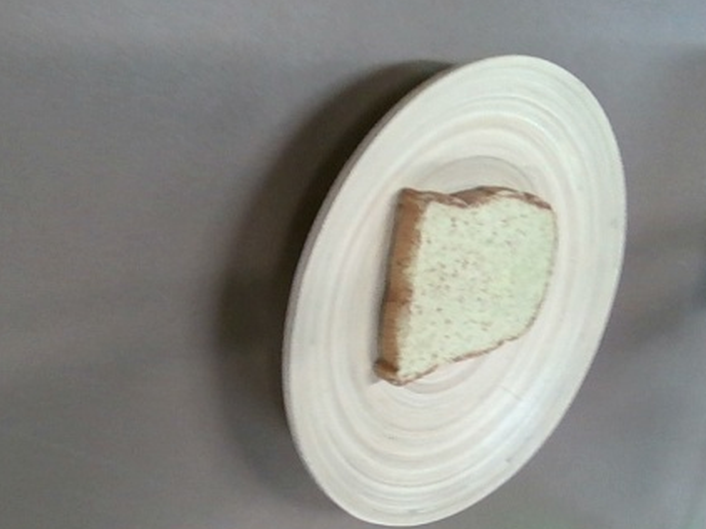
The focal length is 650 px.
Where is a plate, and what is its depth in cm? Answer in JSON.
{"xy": [464, 439], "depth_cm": 46.7}
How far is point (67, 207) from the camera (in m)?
0.273
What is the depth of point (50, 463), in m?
0.306
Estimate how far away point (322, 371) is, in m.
0.355
